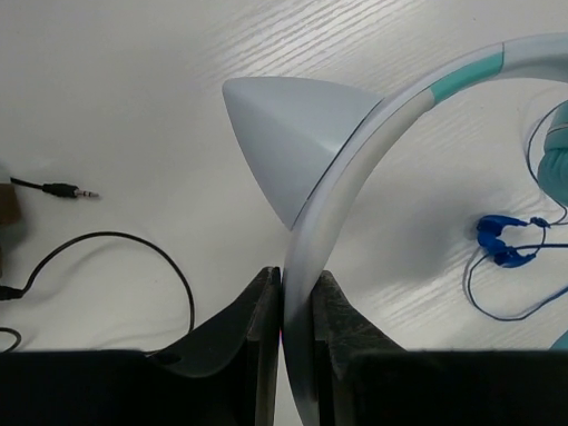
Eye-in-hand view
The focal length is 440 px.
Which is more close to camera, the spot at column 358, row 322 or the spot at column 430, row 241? The spot at column 358, row 322
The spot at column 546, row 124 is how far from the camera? 28.7 cm
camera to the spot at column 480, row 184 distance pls 29.1 cm
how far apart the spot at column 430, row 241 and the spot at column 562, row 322 12.2 cm
